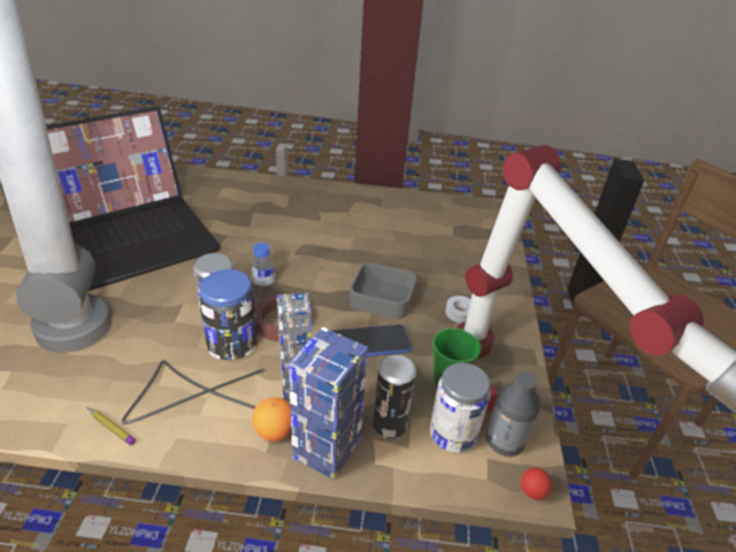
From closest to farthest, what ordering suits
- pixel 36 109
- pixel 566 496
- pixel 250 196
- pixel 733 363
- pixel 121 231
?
pixel 733 363
pixel 36 109
pixel 566 496
pixel 121 231
pixel 250 196

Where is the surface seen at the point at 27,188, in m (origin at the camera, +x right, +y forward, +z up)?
(-0.473, 0.787, 0.122)

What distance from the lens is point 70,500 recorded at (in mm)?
1647

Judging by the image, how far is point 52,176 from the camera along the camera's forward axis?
80.6 centimetres

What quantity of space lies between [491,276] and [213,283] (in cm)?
44.3

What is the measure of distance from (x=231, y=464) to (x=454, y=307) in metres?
0.511

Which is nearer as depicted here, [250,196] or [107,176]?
[107,176]

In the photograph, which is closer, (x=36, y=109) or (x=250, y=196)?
(x=36, y=109)

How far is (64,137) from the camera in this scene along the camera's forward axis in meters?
1.165

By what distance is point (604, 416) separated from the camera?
2.007m

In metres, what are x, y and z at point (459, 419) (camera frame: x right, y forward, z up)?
(0.128, 0.792, -0.200)

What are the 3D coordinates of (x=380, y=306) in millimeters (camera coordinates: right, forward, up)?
(23, 1059, -57)

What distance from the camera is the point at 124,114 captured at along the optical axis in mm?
1216

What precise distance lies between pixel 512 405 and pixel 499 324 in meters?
0.301

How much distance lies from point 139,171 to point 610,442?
5.527ft

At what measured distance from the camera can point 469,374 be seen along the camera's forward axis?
0.803 metres

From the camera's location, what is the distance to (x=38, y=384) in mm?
897

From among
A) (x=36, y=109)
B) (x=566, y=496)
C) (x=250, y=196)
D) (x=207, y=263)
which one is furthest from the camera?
(x=250, y=196)

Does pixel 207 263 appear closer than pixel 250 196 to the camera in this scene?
Yes

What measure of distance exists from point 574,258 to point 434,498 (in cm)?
221.5

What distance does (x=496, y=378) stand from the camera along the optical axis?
3.167ft

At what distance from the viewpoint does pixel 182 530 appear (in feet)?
5.243

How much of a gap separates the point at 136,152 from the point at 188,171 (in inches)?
8.40
